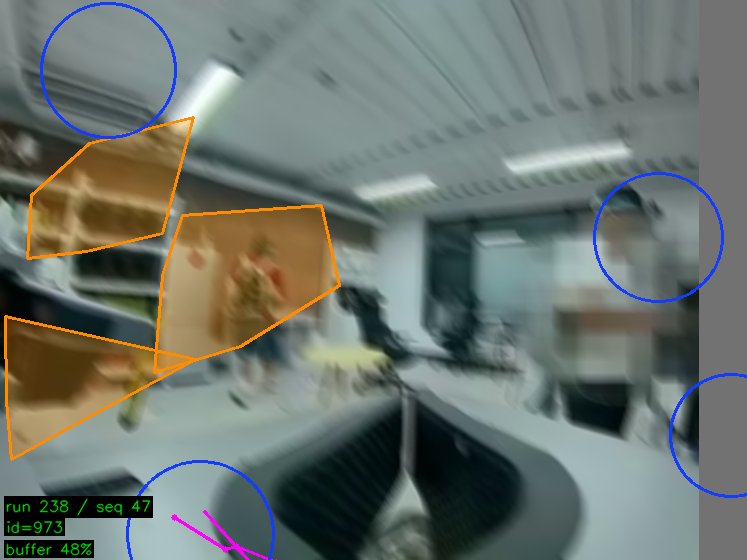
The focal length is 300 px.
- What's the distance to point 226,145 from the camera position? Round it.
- 3.6 m
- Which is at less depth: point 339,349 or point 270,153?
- point 339,349
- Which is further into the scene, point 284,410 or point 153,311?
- point 153,311
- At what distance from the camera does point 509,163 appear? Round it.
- 2.6 m
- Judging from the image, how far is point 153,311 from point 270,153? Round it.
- 2.4 m
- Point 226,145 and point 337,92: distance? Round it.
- 1.9 m
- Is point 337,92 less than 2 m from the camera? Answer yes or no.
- no
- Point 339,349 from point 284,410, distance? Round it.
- 1.0 m
